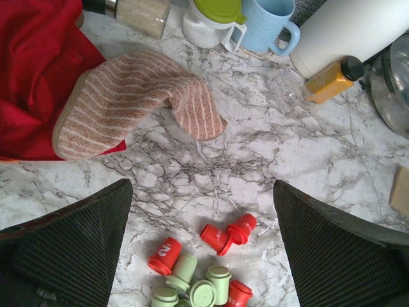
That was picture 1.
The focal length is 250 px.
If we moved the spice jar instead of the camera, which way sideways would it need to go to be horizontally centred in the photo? Left
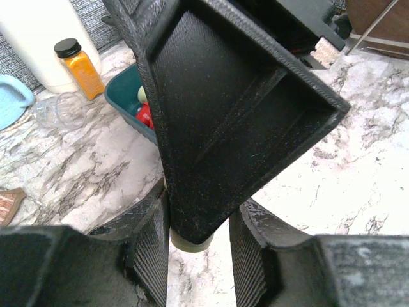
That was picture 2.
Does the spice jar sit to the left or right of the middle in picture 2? Left
